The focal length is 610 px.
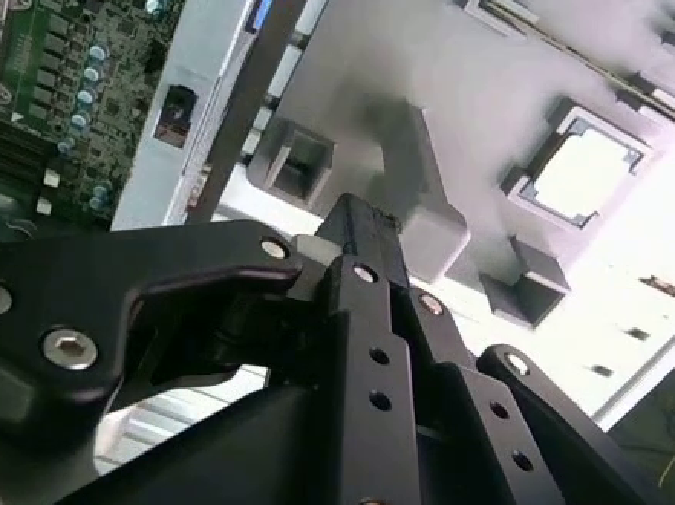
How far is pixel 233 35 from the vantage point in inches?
6.87

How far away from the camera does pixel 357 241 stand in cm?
14.0

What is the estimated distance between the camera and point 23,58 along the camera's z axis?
326mm

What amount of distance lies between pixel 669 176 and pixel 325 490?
0.383 metres

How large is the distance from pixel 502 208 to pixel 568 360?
0.146 m

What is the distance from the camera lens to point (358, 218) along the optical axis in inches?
6.05

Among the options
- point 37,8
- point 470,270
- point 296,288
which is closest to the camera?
point 296,288

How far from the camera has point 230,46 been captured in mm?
176

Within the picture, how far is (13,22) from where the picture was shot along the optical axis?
316 mm

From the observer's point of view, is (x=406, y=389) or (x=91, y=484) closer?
(x=91, y=484)

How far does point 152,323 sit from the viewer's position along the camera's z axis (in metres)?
0.093

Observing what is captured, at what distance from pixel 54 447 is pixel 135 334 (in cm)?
2.5

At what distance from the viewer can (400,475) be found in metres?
0.071

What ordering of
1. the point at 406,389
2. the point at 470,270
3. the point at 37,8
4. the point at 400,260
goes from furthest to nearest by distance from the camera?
the point at 470,270 → the point at 37,8 → the point at 400,260 → the point at 406,389

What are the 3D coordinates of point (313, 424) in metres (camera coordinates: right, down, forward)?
(-0.003, 0.024, 0.083)

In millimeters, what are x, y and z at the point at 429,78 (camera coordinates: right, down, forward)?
(51, -97, 343)

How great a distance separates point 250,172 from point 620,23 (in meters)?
0.223

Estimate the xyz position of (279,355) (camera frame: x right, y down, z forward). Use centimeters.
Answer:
(-1.1, 1.9, 11.2)

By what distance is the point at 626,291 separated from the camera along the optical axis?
423 mm

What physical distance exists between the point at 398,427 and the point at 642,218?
0.369 m

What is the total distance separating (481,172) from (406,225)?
0.509ft

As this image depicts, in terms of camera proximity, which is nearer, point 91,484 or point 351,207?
point 91,484

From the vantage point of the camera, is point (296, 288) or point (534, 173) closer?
point (296, 288)
